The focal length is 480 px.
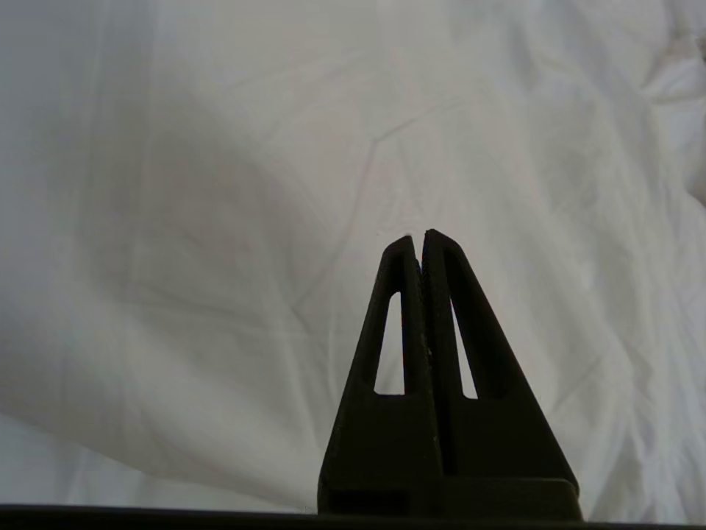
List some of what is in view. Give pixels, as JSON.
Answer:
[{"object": "duvet", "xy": [215, 220]}]

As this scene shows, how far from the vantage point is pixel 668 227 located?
1.160ft

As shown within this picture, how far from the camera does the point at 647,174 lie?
0.354 m

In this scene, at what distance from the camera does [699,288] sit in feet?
1.245

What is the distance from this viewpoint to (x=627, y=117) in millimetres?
353

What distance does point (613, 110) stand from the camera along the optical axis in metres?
0.352
